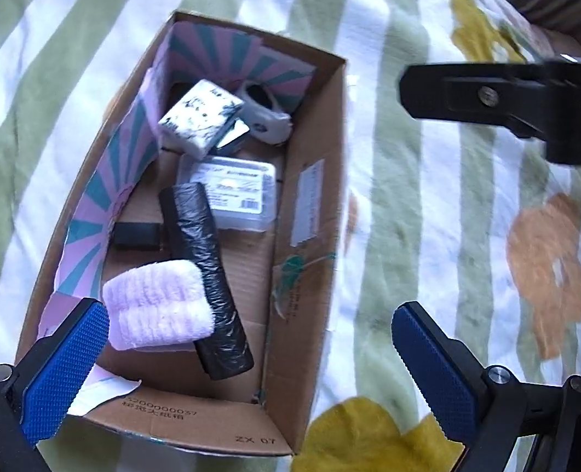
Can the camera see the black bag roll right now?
yes
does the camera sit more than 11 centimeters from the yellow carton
This image doesn't seem to have a yellow carton in it.
